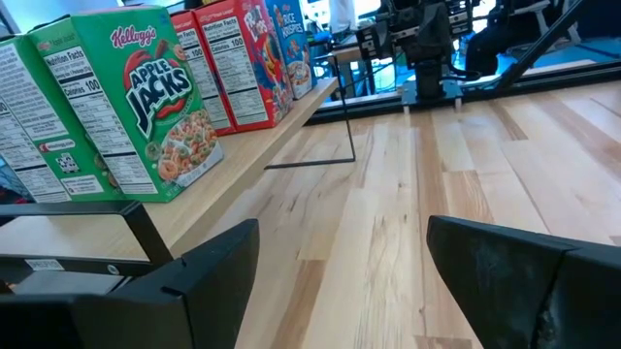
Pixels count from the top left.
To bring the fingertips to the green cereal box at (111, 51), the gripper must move 13.1 cm to the left, 6.2 cm up and 10.3 cm forward.
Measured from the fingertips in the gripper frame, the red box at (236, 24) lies 7.8 cm to the left, 8.7 cm up and 20.3 cm forward.
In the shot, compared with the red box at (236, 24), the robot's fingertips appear lower.
